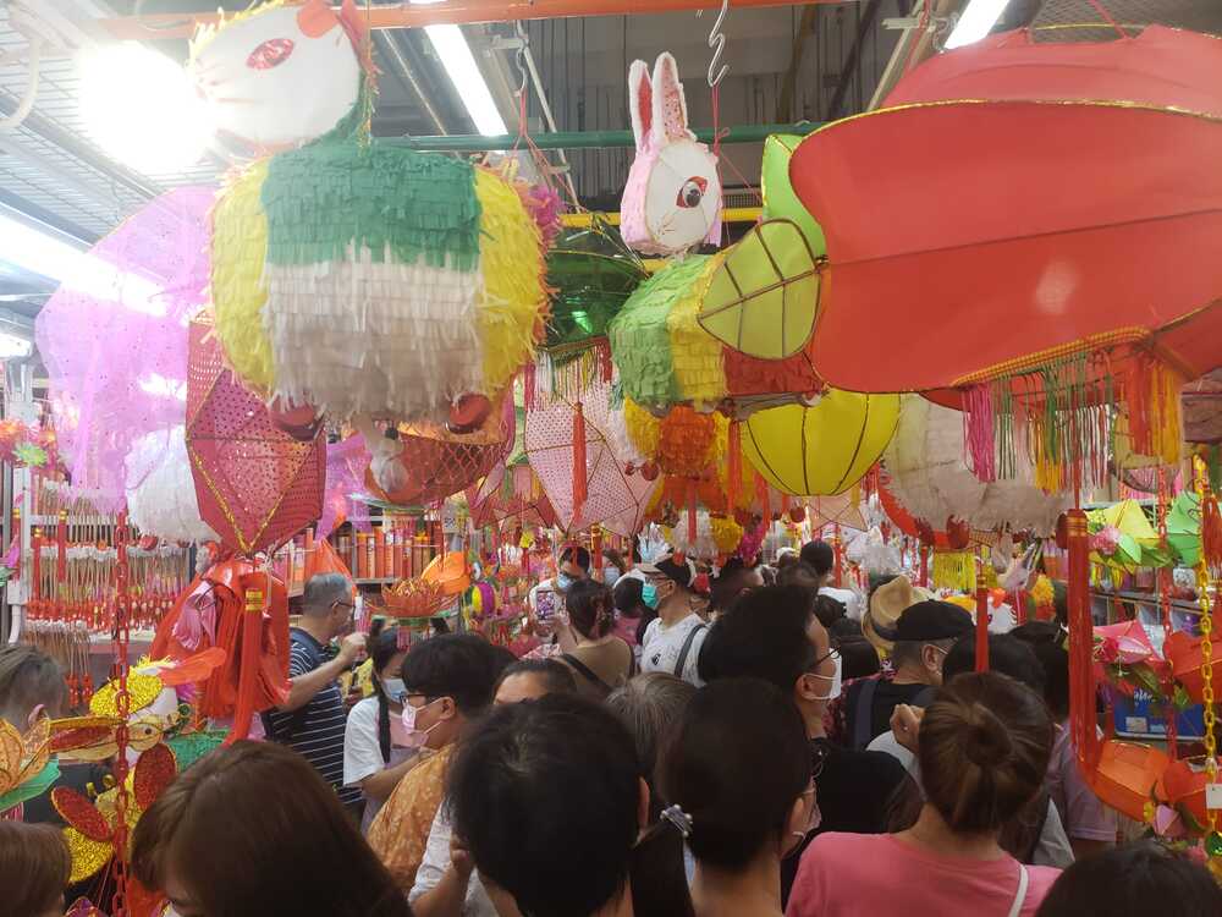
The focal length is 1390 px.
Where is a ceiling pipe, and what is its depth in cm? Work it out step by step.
Location: (592, 139)
Edges: (383, 139), (819, 125)
Size in pixels = √((819 - 383)² + (139 - 125)²) = 436 px
Real size ≈ 132.6 cm
Depth = focal length · real size / size in pixels = 1390 · 132.6 / 436 = 422.7 cm
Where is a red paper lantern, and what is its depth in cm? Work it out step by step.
Location: (245, 456)
Edges: (191, 324), (284, 539)
Size in pixels = √((284 - 191)² + (539 - 324)²) = 234 px
Real size ≈ 51.0 cm
Depth = focal length · real size / size in pixels = 1390 · 51.0 / 234 = 302.9 cm
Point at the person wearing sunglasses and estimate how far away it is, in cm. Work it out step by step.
Location: (320, 681)
Edges: (323, 574), (354, 816)
Size in pixels = √((354 - 323)² + (816 - 574)²) = 244 px
Real size ≈ 75.6 cm
Depth = focal length · real size / size in pixels = 1390 · 75.6 / 244 = 430.7 cm
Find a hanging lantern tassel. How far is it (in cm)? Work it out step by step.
Location: (1080, 642)
Edges: (1075, 510), (1085, 772)
Size in pixels = √((1085 - 1075)² + (772 - 510)²) = 262 px
Real size ≈ 54.0 cm
Depth = focal length · real size / size in pixels = 1390 · 54.0 / 262 = 286.5 cm
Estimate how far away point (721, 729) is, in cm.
246.4
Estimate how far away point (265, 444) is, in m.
3.054
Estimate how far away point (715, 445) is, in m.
3.935
